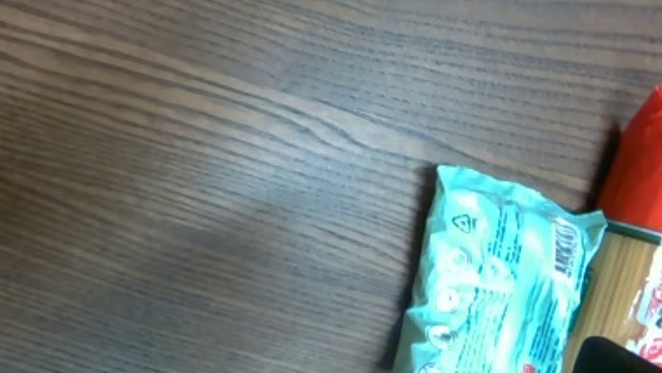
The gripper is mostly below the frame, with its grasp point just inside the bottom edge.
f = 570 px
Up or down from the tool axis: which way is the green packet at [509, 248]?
down

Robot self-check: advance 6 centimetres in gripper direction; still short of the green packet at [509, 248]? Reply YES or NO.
YES

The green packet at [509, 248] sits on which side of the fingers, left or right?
right

